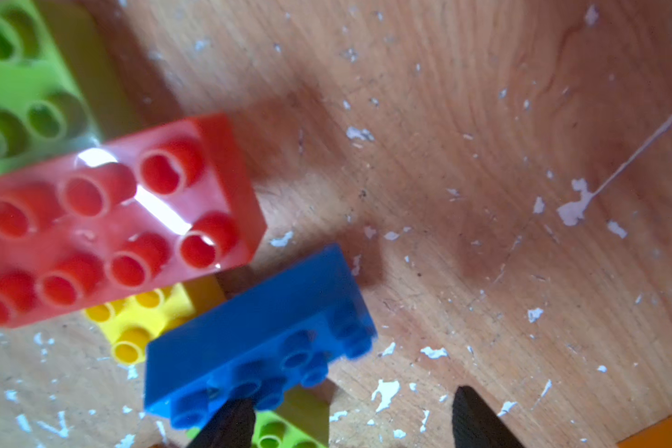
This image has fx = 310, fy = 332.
A pointer held at the blue lego brick near (261, 346) should indicate the lime brick near (19, 71). Which way in the image does it aim horizontally, left or right?
left
From the camera's view, to catch the blue lego brick near (261, 346) before it topples sideways into the lime brick near (19, 71), put the support on its right or left side?
left
With y measured upward from the image's bottom edge, is the y of the lime brick near (19, 71) less than the y of the blue lego brick near (261, 346)?
no
